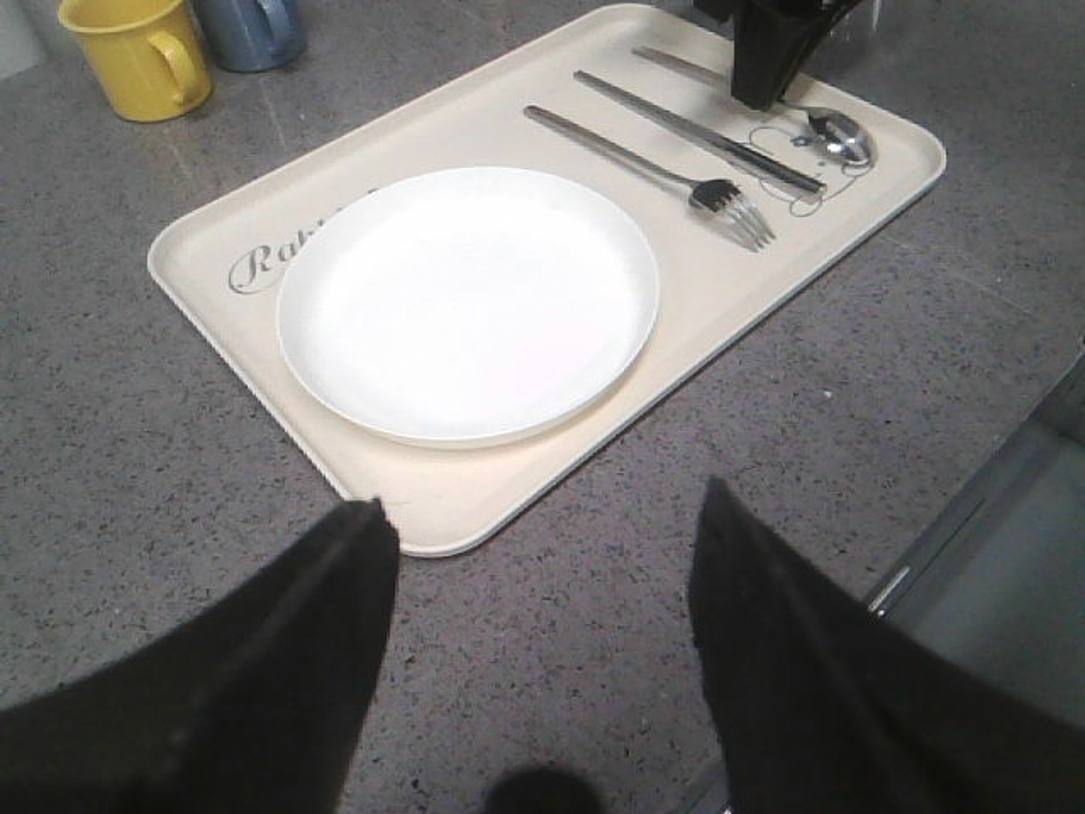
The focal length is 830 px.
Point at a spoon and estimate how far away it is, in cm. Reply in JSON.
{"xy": [841, 136], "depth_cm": 48.0}
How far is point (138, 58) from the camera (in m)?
0.510
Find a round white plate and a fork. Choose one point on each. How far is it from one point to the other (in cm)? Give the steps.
Round white plate: at (468, 304), depth ≈ 41.4 cm
Fork: at (717, 195), depth ≈ 44.3 cm
Gap across the image ≈ 14.3 cm
Depth gap = 44.3 − 41.4 = 2.9 cm
Total distance = √(gap across the image² + depth gap²) = √(14.3² + 2.9²) = 14.6 cm
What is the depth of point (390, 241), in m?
0.445
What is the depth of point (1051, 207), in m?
0.441
